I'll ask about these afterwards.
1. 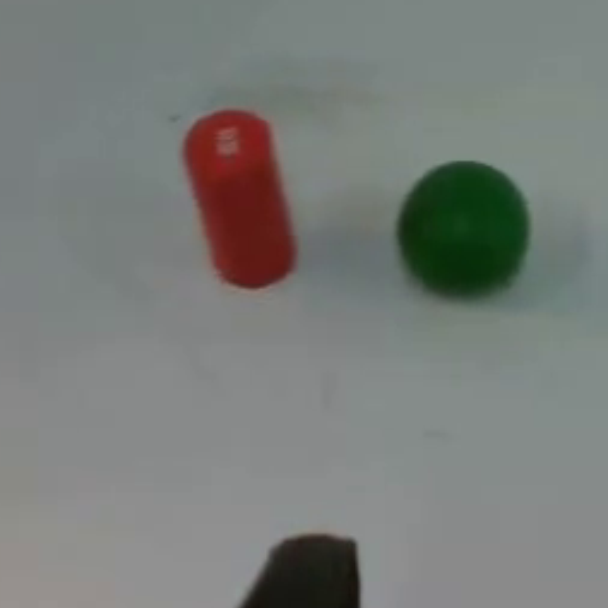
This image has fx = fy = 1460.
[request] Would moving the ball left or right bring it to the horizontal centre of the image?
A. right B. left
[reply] B
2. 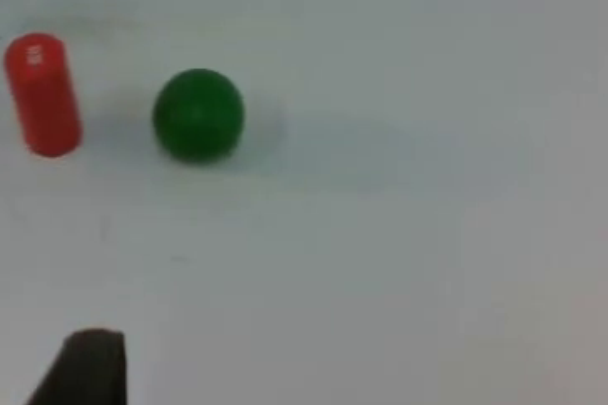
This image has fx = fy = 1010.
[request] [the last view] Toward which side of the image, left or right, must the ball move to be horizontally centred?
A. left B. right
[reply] B
